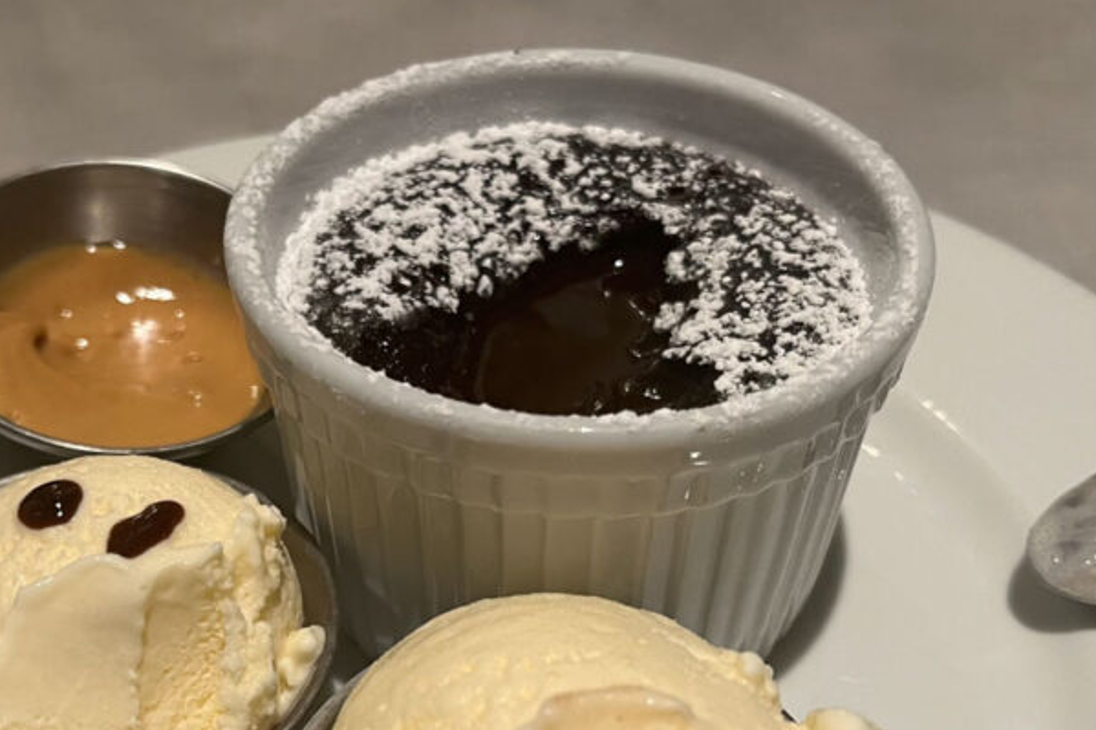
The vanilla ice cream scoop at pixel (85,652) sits 23.2 centimetres from the camera.
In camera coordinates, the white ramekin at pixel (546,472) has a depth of 23.3 centimetres.
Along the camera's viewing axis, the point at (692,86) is 27.8 centimetres out.
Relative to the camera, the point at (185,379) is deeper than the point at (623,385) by 5.9 centimetres.
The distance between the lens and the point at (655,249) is 26.6 centimetres.
